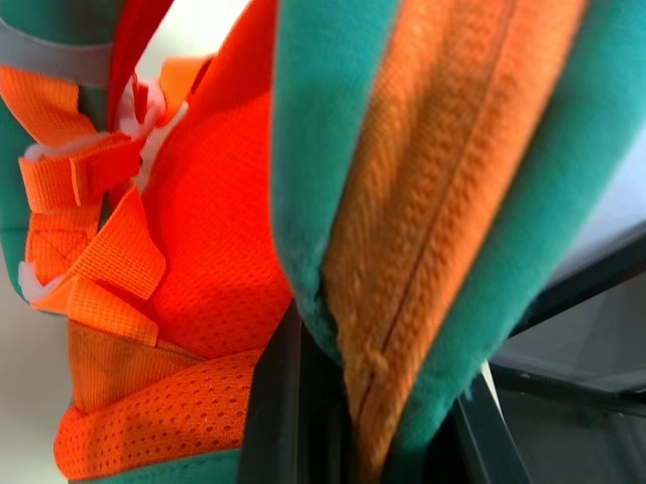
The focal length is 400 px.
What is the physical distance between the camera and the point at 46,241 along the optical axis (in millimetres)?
139

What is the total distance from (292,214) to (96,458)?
0.322 ft

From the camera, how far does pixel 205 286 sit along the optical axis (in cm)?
11.2

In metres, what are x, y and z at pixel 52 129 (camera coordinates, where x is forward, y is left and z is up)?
(0.133, 0.089, 0.038)

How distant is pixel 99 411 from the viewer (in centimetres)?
11.9

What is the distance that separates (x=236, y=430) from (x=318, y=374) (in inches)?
1.39

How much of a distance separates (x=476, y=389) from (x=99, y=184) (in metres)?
0.133

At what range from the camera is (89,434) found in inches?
4.55

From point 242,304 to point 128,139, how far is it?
0.086 metres

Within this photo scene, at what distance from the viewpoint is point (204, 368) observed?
10.0 centimetres

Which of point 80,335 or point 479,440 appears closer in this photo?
point 479,440

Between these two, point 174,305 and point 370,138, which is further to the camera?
point 174,305

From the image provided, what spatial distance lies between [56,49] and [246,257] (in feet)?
0.295

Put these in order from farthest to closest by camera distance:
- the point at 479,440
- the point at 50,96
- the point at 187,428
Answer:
the point at 50,96
the point at 187,428
the point at 479,440

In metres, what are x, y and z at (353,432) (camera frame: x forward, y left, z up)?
(0.061, -0.006, -0.029)

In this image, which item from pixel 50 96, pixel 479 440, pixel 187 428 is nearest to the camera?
pixel 479 440

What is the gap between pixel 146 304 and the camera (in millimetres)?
127

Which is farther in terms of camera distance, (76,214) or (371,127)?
(76,214)

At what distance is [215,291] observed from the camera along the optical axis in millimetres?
109

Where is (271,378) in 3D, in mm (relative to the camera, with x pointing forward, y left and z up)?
(63, 7, -22)

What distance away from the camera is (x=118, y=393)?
11.9cm

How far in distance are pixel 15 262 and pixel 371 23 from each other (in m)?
0.176

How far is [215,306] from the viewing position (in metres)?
0.109
